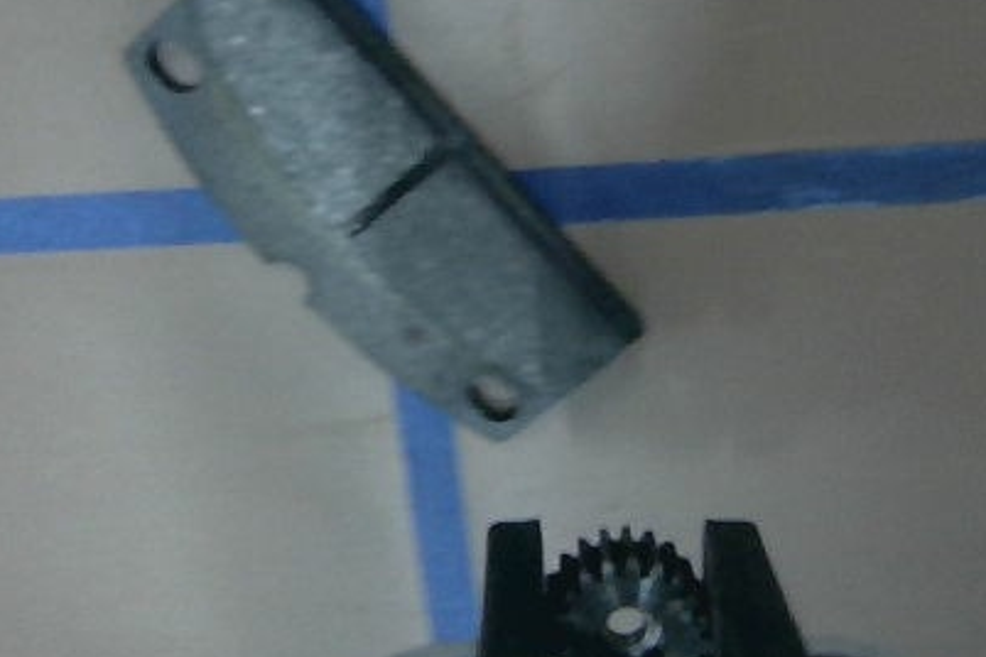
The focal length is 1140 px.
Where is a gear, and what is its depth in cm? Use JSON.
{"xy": [629, 601], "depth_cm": 13.7}
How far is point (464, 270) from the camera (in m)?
0.181
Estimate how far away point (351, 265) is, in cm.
18.7
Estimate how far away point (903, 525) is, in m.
0.201
